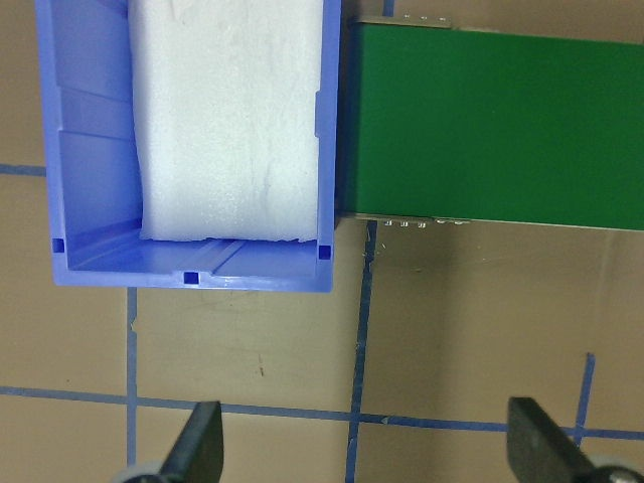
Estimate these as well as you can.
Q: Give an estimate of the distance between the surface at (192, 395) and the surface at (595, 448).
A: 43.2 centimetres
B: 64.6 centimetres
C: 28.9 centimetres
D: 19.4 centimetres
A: A
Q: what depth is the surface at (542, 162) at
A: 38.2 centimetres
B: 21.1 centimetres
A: A
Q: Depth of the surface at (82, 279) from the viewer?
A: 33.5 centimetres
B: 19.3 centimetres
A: A
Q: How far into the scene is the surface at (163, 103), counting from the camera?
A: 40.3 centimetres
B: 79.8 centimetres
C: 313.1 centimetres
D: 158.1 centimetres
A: A
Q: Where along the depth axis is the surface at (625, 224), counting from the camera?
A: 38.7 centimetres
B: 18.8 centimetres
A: A
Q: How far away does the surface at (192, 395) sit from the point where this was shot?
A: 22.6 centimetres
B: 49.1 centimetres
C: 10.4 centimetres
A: B
